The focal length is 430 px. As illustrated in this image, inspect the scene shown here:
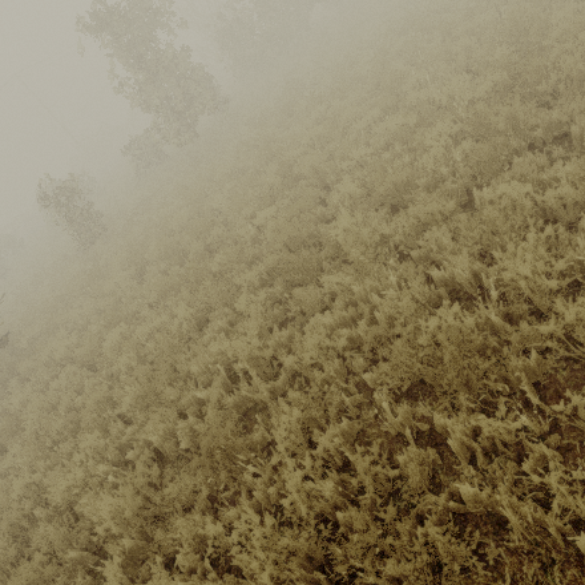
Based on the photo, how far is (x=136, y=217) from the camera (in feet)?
50.4

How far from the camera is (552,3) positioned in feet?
28.4

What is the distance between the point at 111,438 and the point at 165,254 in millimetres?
5083

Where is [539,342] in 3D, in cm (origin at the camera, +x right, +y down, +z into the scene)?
(207, 40, 393)

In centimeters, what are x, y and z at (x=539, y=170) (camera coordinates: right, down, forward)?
(299, -152, 551)

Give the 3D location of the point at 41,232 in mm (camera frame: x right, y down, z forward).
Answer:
(-18024, -4362, 28427)

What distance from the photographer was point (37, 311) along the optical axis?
13.5m

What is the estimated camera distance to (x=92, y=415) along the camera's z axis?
6395 mm

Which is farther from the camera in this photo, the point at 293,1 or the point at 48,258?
the point at 293,1

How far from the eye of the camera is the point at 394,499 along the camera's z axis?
150 inches

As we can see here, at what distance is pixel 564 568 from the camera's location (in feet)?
9.88

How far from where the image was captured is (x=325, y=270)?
6.53 metres

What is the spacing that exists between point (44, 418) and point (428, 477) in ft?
23.1

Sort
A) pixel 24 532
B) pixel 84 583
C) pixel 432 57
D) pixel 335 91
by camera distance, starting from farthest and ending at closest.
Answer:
pixel 335 91 → pixel 432 57 → pixel 24 532 → pixel 84 583

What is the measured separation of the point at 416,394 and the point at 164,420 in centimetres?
349

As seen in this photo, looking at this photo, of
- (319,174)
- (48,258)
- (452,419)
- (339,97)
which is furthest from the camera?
(48,258)

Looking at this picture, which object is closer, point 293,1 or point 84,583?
point 84,583

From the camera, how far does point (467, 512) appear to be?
11.4 feet

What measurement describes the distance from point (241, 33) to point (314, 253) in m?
20.2

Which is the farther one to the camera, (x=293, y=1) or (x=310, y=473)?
(x=293, y=1)

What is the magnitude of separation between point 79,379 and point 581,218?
825cm

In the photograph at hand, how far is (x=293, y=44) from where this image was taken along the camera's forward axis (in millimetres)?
23505

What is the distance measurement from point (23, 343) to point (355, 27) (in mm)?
16677
